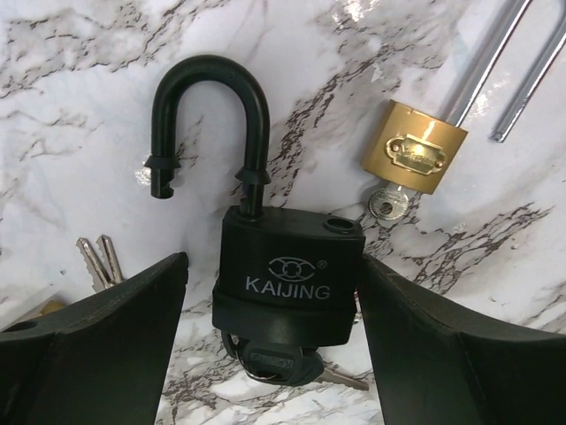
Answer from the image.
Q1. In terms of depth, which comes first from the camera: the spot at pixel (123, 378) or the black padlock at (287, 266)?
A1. the spot at pixel (123, 378)

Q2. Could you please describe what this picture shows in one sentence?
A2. An open black padlock sits between two dark gripper fingers on a marble-patterned surface, with a brass-coloured padlock and some keys nearby.

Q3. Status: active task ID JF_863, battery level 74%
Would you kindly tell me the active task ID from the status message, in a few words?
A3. It is JF_863.

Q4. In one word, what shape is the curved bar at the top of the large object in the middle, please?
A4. U-shaped

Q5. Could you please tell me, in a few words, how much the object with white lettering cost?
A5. Sorry, the photo can't show its price.

